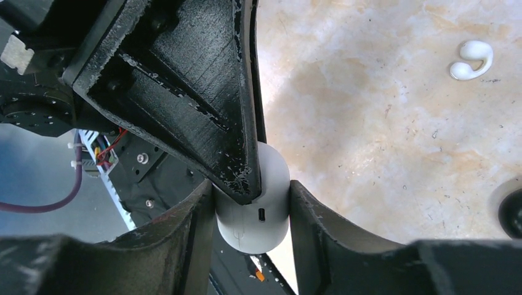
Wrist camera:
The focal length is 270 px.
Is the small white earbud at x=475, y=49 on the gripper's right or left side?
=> right
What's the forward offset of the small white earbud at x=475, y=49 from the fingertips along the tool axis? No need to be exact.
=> around 9cm
